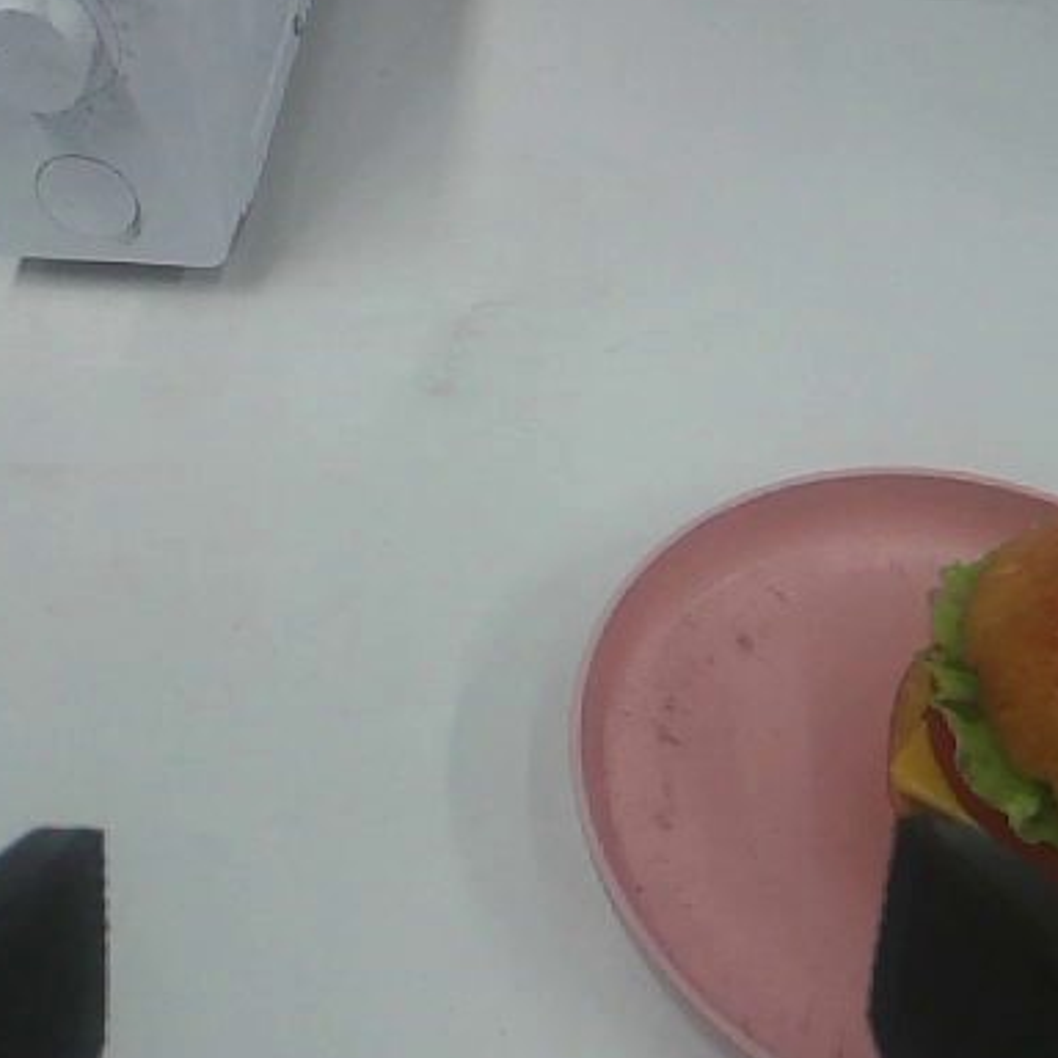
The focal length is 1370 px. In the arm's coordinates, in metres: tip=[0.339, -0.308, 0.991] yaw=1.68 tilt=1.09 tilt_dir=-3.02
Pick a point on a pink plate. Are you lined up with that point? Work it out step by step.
Pink plate: at (748, 659)
Where the gripper would land if lowered straight down: below the image
Error right in the image ~ 0.081 m
Error up in the image ~ 0.197 m
Image right, in the arm's axes = (cos(yaw), sin(yaw)) = (cos(1.68), sin(1.68)) = (-0.109, 0.994)
Image up, in the arm's axes = (-sin(yaw), cos(yaw)) = (-0.994, -0.109)
Move = error right * image right + error up * image up = 0.081 * (-0.109, 0.994) + 0.197 * (-0.994, -0.109) = (-0.205, 0.059) m
Target = tip + move = (0.339, -0.308) + (-0.205, 0.059) = (0.134, -0.249) m
Length of the move = sqrt((-0.205)**2 + 0.059**2) = 0.213 m
Lined up (within 0.02 m)? 0.213 >= 0.02, so no
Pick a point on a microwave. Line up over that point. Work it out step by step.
Microwave: at (86, 95)
Where the gripper would land if lowered straight down: below the image
Error right in the image ~ -0.126 m
Error up in the image ~ 0.347 m
Image right, in the arm's axes = (cos(yaw), sin(yaw)) = (cos(1.68), sin(1.68)) = (-0.109, 0.994)
Image up, in the arm's axes = (-sin(yaw), cos(yaw)) = (-0.994, -0.109)
Move = error right * image right + error up * image up = -0.126 * (-0.109, 0.994) + 0.347 * (-0.994, -0.109) = (-0.331, -0.163) m
Target = tip + move = (0.339, -0.308) + (-0.331, -0.163) = (0.008, -0.471) m
Length of the move = sqrt((-0.331)**2 + (-0.163)**2) = 0.369 m
Lined up already (within 0.02 m)? 0.369 >= 0.02, so no
